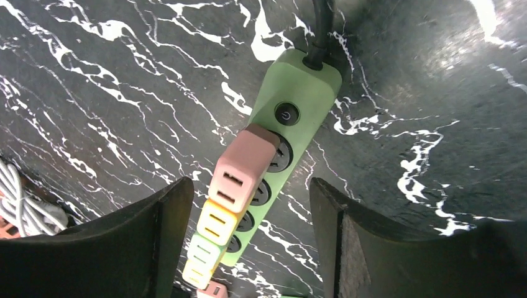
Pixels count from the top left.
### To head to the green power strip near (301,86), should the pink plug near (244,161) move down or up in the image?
up

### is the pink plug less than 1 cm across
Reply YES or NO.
NO

